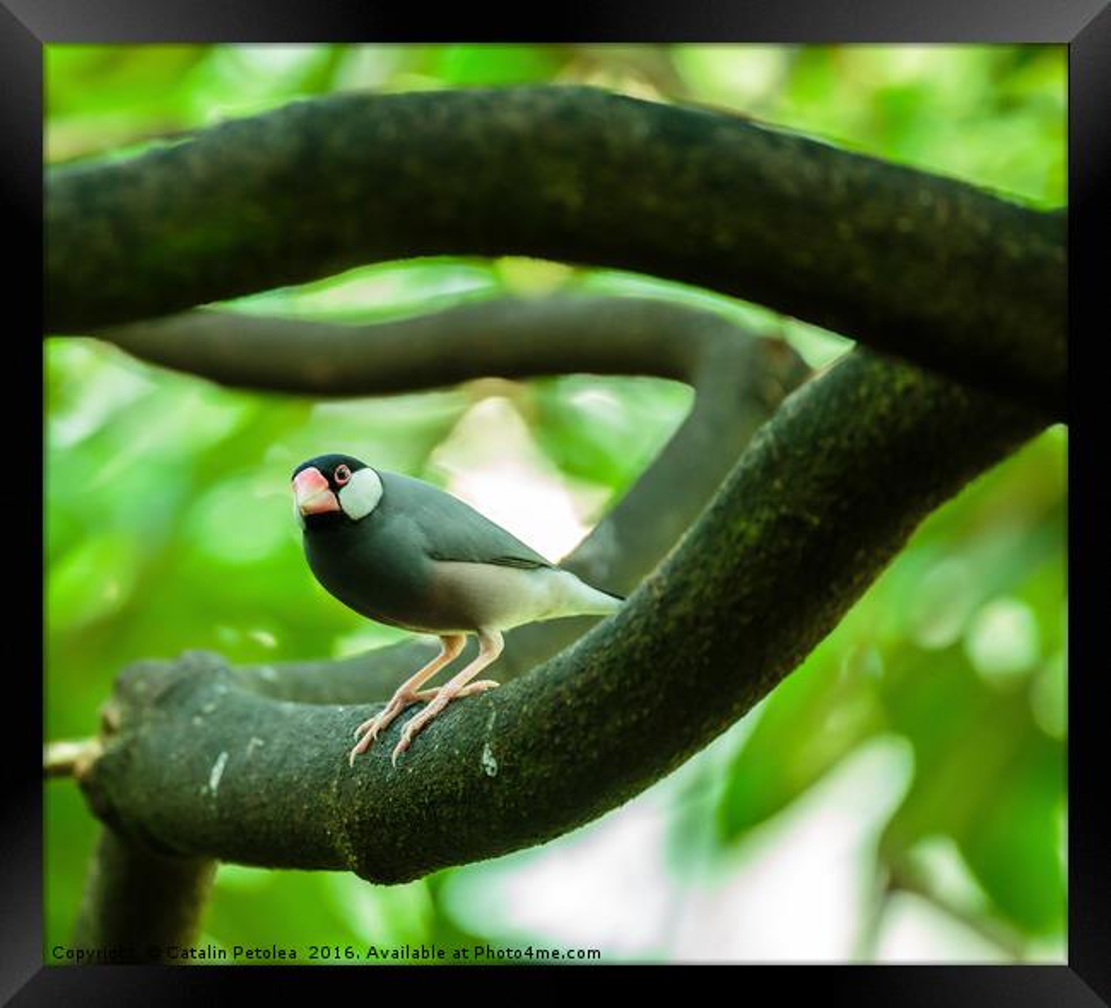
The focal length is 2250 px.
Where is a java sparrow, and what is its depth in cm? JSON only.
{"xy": [426, 574], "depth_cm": 81.1}
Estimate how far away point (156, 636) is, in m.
0.98
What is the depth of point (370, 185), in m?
0.56
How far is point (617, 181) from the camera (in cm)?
56.6
